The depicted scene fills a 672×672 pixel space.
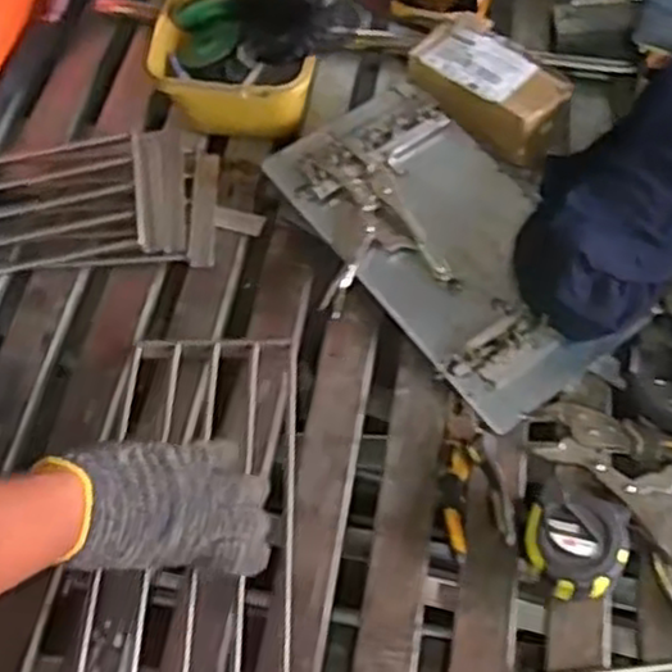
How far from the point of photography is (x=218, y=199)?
37.94 inches

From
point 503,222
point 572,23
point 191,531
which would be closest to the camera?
point 191,531

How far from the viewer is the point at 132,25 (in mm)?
1109

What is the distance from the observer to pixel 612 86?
3.268 ft

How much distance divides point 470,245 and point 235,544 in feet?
1.240

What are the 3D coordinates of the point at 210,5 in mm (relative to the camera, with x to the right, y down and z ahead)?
(-132, -360, 989)

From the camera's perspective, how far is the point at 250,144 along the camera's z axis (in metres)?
1.029

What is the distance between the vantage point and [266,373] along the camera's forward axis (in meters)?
0.844

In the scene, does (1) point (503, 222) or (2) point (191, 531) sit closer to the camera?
(2) point (191, 531)

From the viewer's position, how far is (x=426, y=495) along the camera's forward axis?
2.566 feet

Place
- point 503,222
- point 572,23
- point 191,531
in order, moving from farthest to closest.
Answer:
1. point 572,23
2. point 503,222
3. point 191,531

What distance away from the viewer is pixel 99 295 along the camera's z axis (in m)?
0.924

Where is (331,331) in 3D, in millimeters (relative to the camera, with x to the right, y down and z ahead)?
(-1, -5, 867)

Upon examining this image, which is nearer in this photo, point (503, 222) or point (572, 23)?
point (503, 222)

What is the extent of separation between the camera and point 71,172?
3.202 ft

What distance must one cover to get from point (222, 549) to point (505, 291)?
36.8cm

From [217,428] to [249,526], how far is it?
154 mm

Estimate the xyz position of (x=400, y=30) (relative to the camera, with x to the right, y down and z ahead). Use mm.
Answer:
(84, -381, 1099)

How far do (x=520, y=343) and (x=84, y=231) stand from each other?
469 millimetres

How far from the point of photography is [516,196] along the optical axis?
911 mm

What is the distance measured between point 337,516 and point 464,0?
0.638 meters

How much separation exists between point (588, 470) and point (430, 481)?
140 mm
